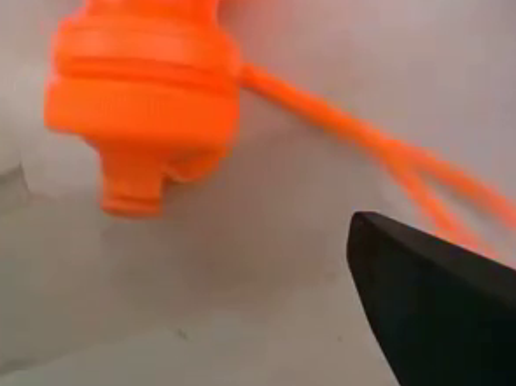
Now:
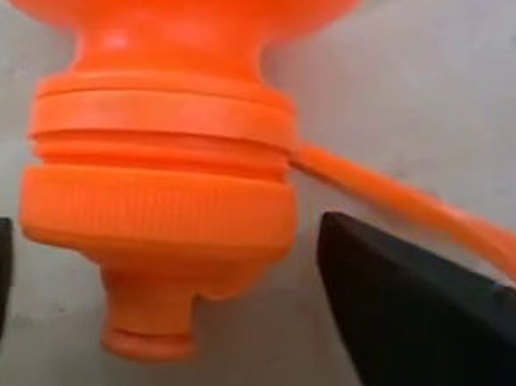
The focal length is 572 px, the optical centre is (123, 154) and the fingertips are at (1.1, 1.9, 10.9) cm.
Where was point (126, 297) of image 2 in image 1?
[117, 171]
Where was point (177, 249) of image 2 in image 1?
[148, 137]
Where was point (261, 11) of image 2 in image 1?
out of view
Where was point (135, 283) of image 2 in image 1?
[123, 161]
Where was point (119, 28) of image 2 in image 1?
out of view
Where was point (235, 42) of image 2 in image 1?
out of view
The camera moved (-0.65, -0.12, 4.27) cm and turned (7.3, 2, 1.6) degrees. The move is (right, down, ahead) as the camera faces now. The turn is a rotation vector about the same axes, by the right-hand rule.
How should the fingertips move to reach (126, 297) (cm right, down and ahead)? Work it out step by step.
Match in image 1: (117, 171)
Lens distortion: small
Without the rotation = (117, 171) rotated by (-7.3, -2, -1.6) degrees = (98, 245)
Parallax in y = 245 − 297 = -52 px
Pixels from centre = 245 − 154 = 91 px
Depth = (focal length × move down − pixels from centre × move ahead) ÷ parallax = (572 × (-0.12) − 91 × 4.27) ÷ (-52) = (-68.64 − 388.57) ÷ (-52) = -457.21 ÷ (-52) = 8.8 cm
Right of the camera = (x − centre x) × depth ÷ focal length = (126 − 123) × 8.8 ÷ 572 = 0.0 cm
Down from the camera = (y − centre y) × depth ÷ focal length = (297 − 154) × 8.8 ÷ 572 = 2.2 cm
Offset = (right, down, depth) − fingertips = (0.0, 2.2, 8.8) − (1.1, 1.9, 10.9) = (-1.1, 0.3, -2.1) cm
Between the fingers? yes
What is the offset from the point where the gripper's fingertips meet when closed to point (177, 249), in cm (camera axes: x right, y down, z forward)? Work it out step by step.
Match in image 1: (148, 137)
Lens distortion: small
Without the rotation = (148, 137) rotated by (-7.3, -2, -1.6) degrees = (129, 210)
Parallax in x = 129 − 177 = -48 px
Pixels from centre = 129 − 123 = 6 px
Depth = (focal length × move right − pixels from centre × move ahead) ÷ parallax = (572 × (-0.65) − 6 × 4.27) ÷ (-48) = (-371.8 − 25.62) ÷ (-48) = -397.42 ÷ (-48) = 8.3 cm
Right of the camera = (x − centre x) × depth ÷ focal length = (177 − 123) × 8.3 ÷ 572 = 0.8 cm
Down from the camera = (y − centre y) × depth ÷ focal length = (249 − 154) × 8.3 ÷ 572 = 1.4 cm
Offset = (right, down, depth) − fingertips = (0.8, 1.4, 8.3) − (1.1, 1.9, 10.9) = (-0.3, -0.5, -2.6) cm
Between the fingers? maybe
